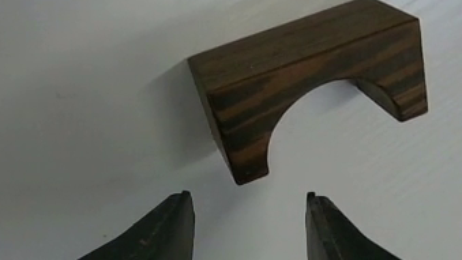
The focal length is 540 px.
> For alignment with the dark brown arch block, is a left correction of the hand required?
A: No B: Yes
A
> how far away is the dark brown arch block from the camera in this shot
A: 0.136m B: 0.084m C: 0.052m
A
